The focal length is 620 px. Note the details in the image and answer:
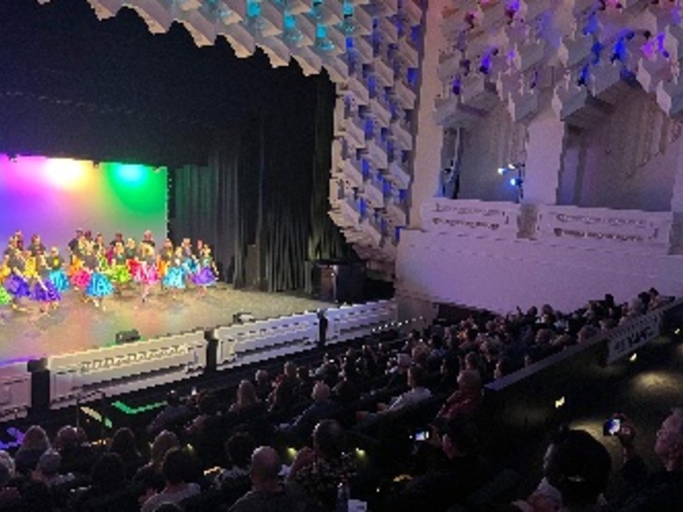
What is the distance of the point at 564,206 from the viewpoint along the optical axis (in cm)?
1166

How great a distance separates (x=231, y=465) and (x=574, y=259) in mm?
9079

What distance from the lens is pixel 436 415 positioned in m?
4.89

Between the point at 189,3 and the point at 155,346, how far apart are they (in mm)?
5730

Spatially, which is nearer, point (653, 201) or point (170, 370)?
point (170, 370)

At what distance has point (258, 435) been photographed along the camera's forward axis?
15.9 feet

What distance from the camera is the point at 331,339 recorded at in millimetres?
12284

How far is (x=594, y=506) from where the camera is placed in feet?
7.21

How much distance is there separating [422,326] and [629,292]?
4.99m

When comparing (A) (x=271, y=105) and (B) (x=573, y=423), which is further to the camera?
(A) (x=271, y=105)

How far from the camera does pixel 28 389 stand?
319 inches

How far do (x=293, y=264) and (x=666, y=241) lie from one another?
8400 mm

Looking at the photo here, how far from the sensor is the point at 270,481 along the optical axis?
299 cm

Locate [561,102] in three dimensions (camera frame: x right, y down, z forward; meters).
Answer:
(4.20, -2.93, 11.77)

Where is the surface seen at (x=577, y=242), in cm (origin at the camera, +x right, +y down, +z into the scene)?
(444, -25, 1158)

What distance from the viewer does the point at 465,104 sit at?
44.9ft

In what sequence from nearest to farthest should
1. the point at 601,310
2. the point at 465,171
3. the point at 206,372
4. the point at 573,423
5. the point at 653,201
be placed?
the point at 573,423 → the point at 601,310 → the point at 206,372 → the point at 653,201 → the point at 465,171

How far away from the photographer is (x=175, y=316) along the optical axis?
11607mm

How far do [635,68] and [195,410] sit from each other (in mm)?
9638

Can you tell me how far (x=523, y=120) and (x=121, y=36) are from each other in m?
7.91

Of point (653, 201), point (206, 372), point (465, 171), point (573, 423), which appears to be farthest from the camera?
point (465, 171)

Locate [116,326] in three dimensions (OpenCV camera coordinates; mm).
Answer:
(-3808, 1199, 10496)

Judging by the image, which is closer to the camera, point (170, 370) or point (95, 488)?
point (95, 488)
